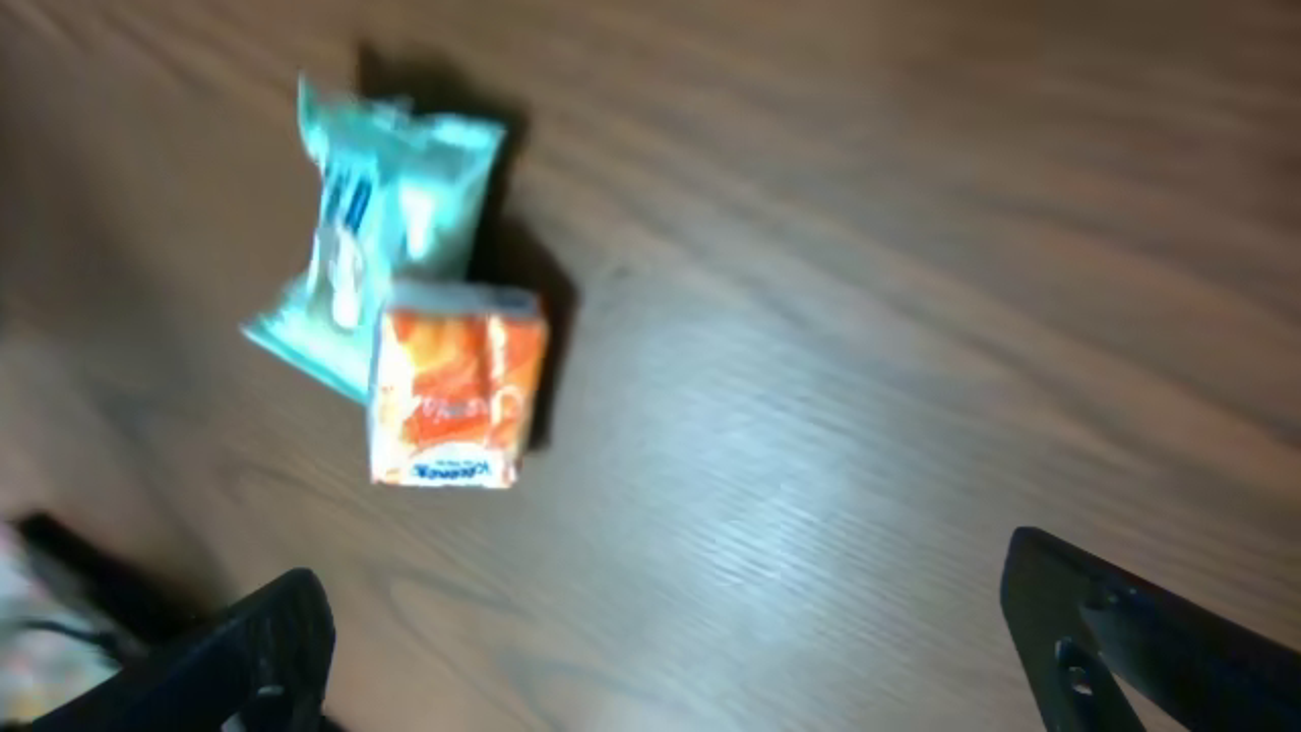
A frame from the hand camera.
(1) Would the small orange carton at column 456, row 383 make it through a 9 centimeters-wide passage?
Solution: yep
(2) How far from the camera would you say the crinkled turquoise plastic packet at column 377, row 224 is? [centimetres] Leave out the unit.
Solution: 20.9
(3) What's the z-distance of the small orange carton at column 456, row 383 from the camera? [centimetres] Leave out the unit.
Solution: 21.6
